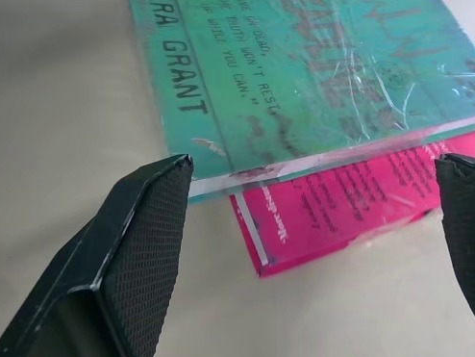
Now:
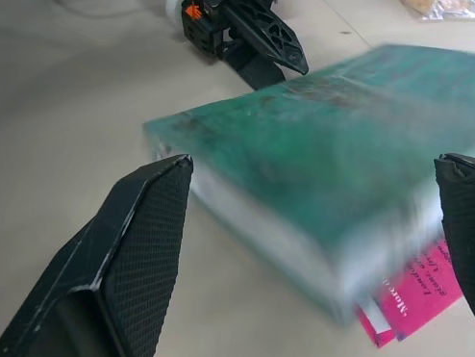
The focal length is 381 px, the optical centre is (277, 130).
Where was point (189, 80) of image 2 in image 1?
[119, 52]
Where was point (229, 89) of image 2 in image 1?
hidden
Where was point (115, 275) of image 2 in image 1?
on the gripper
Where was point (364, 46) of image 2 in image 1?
hidden
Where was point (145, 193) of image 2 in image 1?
on the gripper
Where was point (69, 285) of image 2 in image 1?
on the gripper
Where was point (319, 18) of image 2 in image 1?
out of view
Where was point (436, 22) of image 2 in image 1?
out of view
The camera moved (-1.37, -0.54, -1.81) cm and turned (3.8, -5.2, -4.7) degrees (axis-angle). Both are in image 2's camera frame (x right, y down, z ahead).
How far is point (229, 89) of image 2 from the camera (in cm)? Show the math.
In image 1: hidden, so can't triangulate
Depth by eye ~ 29.4 cm
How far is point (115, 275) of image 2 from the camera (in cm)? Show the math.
In image 1: it moves with the camera, so can't triangulate
Depth by eye ~ 6.0 cm
